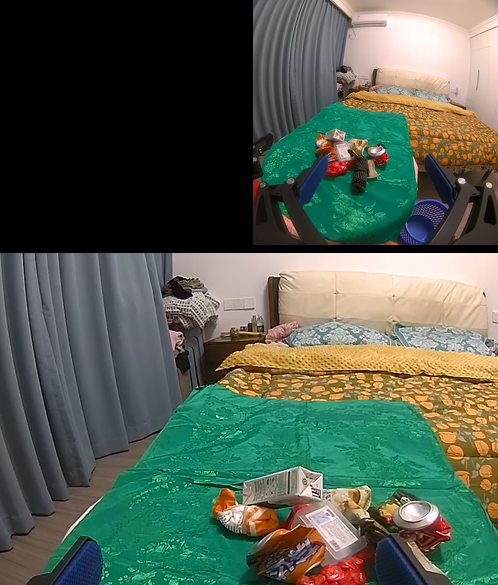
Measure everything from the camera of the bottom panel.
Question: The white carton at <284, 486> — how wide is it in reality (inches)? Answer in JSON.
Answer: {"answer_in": 1.9}

